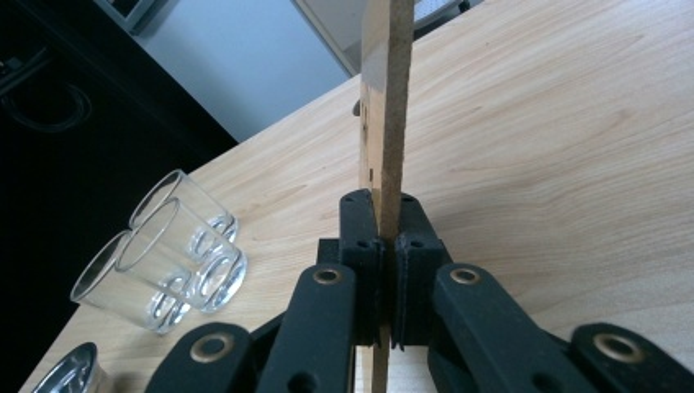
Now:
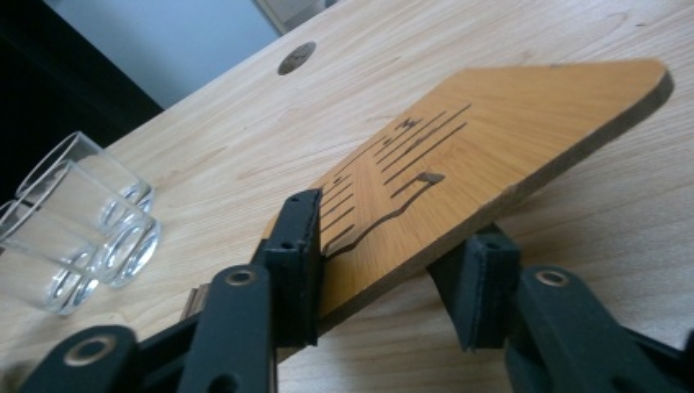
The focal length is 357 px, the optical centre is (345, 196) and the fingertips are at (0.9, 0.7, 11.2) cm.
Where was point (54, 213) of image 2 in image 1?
[147, 236]
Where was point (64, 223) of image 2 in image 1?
[157, 247]
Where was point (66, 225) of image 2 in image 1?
[159, 249]
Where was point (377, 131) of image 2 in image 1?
[462, 183]
